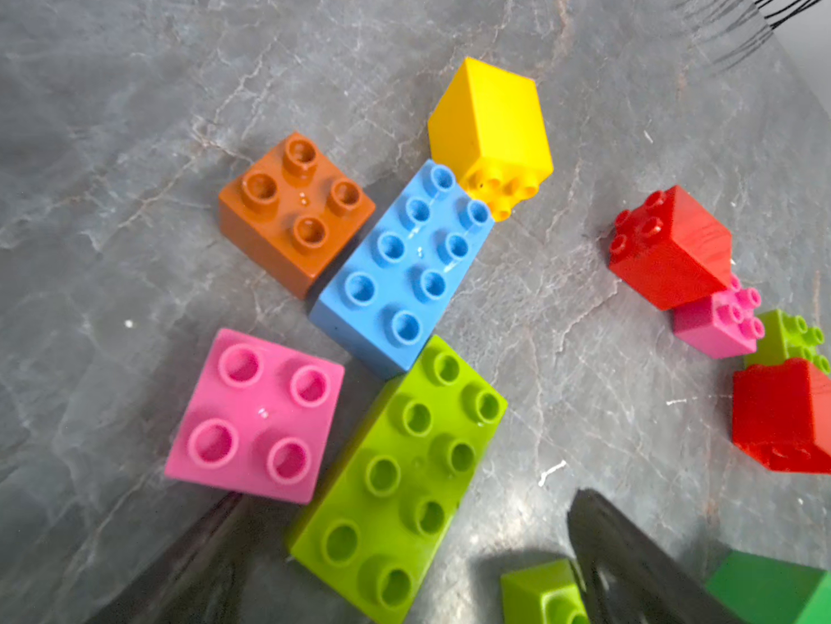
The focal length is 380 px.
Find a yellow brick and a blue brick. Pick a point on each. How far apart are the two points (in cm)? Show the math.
Yellow brick: at (484, 125), depth ≈ 12.9 cm
Blue brick: at (379, 307), depth ≈ 10.8 cm
Gap across the image ≈ 6.7 cm
Depth gap = 12.9 - 10.8 = 2.1 cm
Distance = sqrt(gap across the image^2 + depth gap^2) = sqrt(6.7^2 + 2.1^2) = 7.0 cm
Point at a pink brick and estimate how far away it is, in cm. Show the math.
Location: (249, 445)
Opposite edges: (190, 401), (325, 439)
Apparent size = sqrt((325 - 190)^2 + (439 - 401)^2) = 140 px
True size ≈ 3.1 cm
Depth = focal length * true size / apparent size = 380 * 3.1 / 140 = 8.4 cm
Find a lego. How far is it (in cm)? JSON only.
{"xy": [365, 536], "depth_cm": 9.0}
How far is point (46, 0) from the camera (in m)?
0.11
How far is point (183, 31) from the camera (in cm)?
12.7
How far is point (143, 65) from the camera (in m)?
0.12
